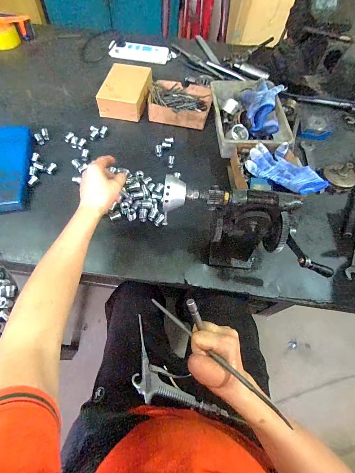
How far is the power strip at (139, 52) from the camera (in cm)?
80.0
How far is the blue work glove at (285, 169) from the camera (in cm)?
51.5
